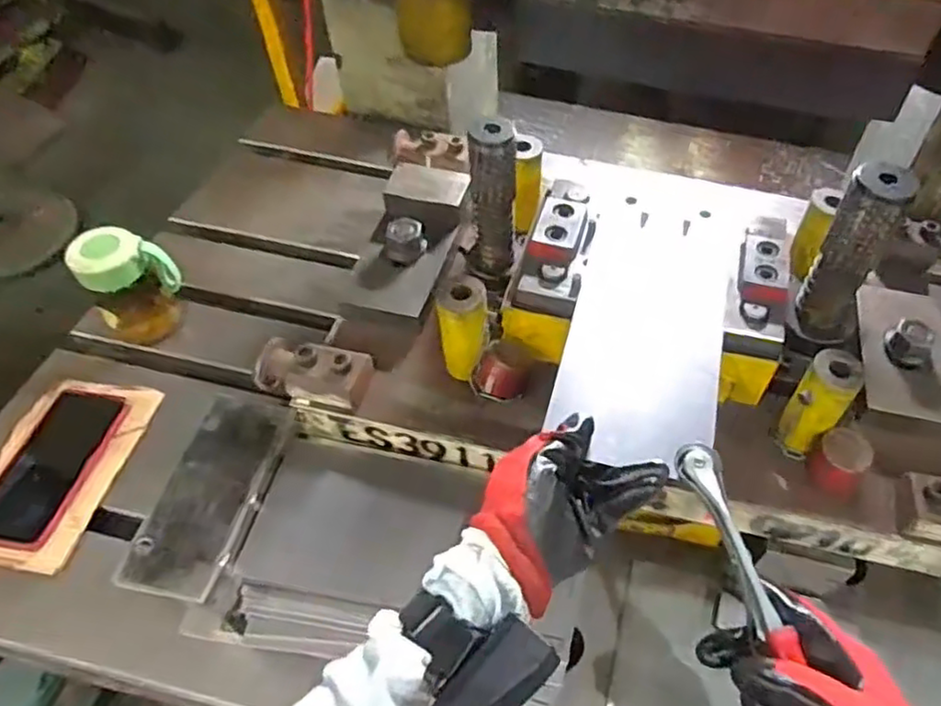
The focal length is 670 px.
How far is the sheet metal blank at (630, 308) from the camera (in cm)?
56.6
